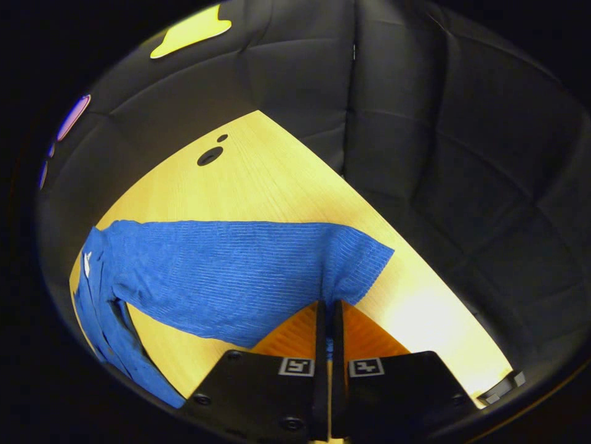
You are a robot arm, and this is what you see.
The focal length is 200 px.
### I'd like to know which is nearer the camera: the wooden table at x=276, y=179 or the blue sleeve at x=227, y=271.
the blue sleeve

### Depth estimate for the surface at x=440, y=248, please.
0.493 m

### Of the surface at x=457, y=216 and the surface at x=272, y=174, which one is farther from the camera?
the surface at x=457, y=216

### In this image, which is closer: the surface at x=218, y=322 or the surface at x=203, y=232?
the surface at x=218, y=322

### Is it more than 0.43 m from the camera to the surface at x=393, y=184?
yes

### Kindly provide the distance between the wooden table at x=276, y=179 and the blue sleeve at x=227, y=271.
0.128 m

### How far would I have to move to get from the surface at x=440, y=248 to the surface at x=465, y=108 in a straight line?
0.480 m

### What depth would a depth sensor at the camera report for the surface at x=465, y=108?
0.199 m

